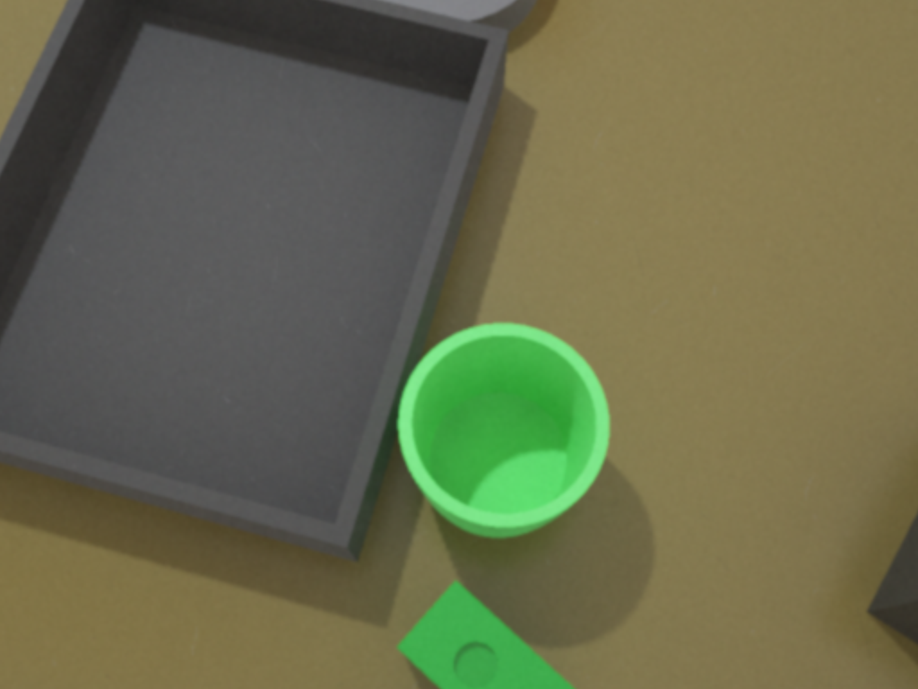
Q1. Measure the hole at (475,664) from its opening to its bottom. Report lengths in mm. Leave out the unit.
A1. 3

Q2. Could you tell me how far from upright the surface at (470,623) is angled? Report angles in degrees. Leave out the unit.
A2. 90

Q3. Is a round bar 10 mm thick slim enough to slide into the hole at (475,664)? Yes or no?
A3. Yes

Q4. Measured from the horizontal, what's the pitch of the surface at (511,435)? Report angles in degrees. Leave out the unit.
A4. 0

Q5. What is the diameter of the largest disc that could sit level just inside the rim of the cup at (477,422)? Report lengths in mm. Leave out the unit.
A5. 74

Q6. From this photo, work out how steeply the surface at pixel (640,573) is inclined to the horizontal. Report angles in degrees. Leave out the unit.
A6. 0

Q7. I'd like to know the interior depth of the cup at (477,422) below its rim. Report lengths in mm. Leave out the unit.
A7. 62

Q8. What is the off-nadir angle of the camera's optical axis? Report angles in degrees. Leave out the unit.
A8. 20

